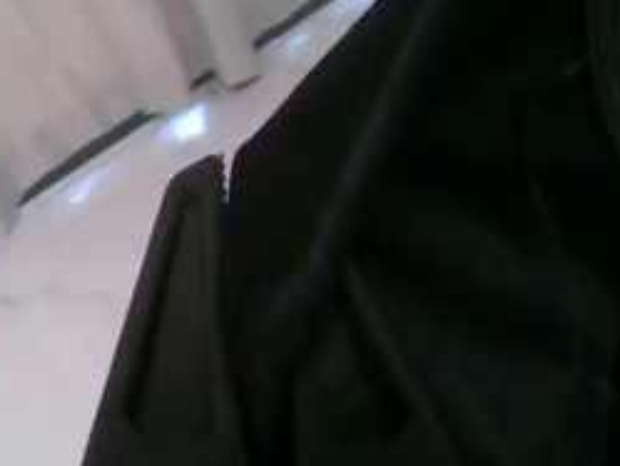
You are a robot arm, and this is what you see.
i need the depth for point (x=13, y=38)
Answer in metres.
1.37
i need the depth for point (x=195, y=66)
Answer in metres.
1.58
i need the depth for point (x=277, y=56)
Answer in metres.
1.65
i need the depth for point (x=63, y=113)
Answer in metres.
1.53
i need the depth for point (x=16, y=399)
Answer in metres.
1.30
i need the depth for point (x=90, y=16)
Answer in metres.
1.43
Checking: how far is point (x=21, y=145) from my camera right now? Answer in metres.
1.51
